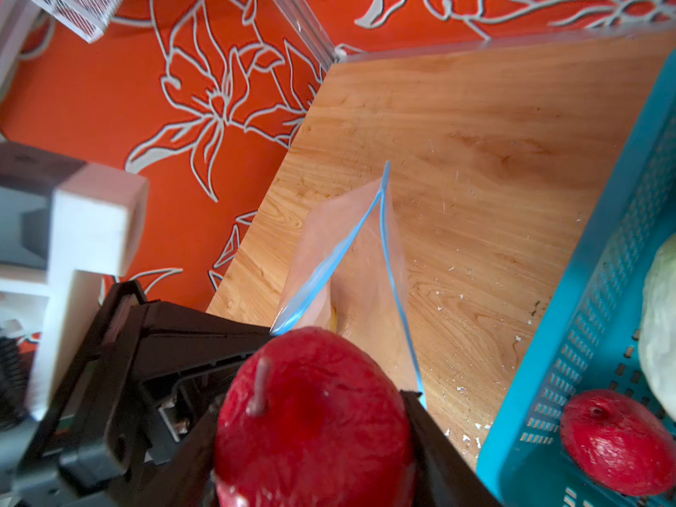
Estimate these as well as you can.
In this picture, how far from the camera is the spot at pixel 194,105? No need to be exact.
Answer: About 20in.
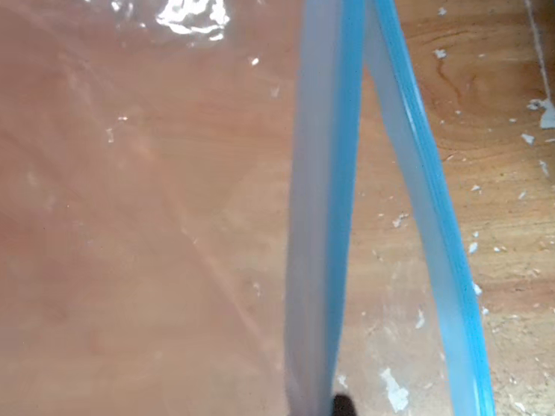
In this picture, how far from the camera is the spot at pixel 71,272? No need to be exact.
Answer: About 10in.
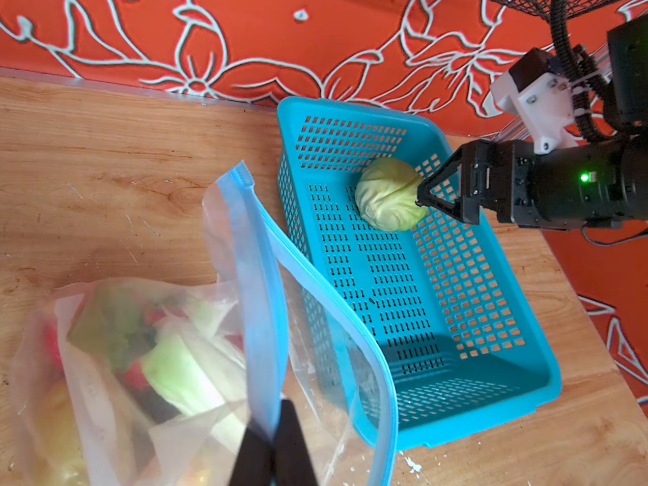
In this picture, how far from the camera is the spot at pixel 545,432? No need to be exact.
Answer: About 20in.
